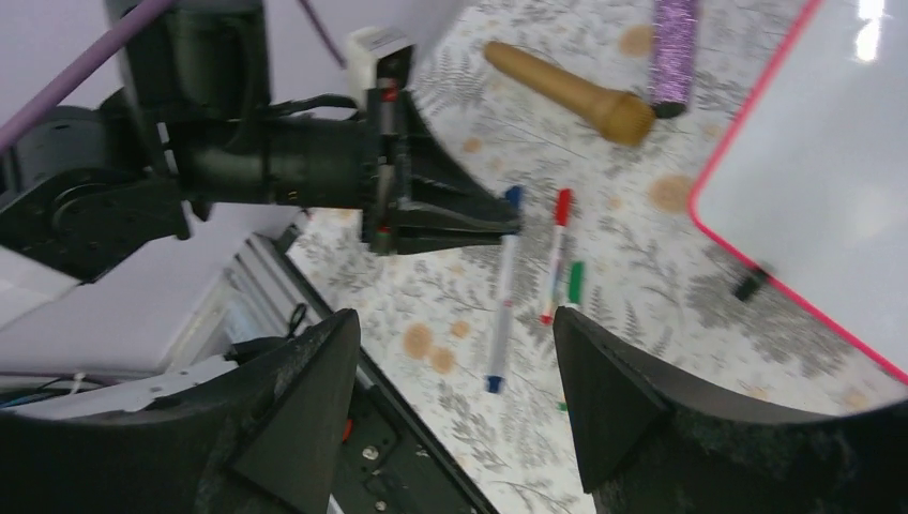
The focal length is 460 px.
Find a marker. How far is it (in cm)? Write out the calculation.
Location: (562, 206)
Edges: (545, 323), (565, 189)
Apparent span = sqrt((565 - 545)**2 + (323 - 189)**2) = 135 px
Actual span ~ 13.9 cm
Distance = focal length * actual span / apparent span = 460 * 13.9 / 135 = 47.4 cm
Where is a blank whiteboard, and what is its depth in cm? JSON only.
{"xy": [799, 198], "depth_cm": 32.5}
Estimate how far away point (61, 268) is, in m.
0.234
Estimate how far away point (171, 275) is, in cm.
67.2
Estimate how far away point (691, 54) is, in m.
0.437
